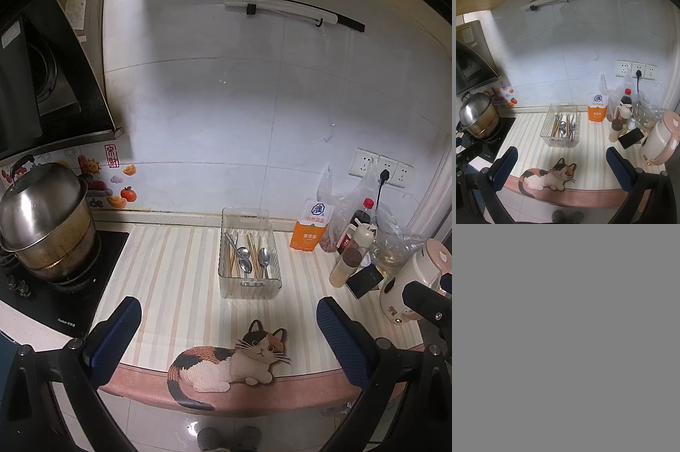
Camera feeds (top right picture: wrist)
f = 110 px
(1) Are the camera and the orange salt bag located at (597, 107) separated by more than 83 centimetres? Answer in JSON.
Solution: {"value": false}
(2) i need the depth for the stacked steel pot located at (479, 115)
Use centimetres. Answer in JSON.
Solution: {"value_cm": 46.3}
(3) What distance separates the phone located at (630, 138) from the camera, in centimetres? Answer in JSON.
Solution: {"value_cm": 48.6}
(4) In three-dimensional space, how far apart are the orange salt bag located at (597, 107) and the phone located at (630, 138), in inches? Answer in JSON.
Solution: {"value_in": 9.8}
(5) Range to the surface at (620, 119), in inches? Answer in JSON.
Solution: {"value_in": 18.9}
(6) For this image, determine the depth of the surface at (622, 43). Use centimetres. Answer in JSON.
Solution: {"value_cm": 37.5}
